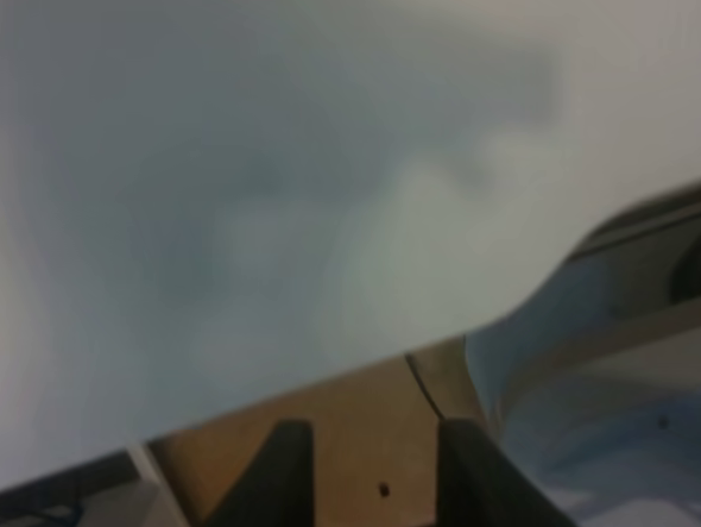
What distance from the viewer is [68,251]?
241 mm

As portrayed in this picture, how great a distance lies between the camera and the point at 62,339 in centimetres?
25.1

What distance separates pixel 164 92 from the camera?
22.3 cm

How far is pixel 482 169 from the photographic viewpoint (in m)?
0.225

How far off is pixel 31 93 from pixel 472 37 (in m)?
0.136

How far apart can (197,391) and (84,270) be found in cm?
5.6

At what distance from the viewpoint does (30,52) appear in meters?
0.221

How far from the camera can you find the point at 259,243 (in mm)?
236

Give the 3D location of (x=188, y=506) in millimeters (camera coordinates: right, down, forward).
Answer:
(-282, 421, 1271)

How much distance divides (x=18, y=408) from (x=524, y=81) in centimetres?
20.5

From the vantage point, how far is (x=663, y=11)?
209 millimetres

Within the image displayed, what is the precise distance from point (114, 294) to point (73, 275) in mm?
15

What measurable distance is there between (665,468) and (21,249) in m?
0.385

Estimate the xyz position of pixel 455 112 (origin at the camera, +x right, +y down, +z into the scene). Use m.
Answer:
(0.032, -0.046, 0.221)

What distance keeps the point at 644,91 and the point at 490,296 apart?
0.256 ft

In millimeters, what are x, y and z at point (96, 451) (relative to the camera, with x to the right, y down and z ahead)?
(-91, 67, 263)

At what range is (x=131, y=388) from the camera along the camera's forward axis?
255mm

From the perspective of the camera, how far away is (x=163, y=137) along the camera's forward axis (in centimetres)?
22.7
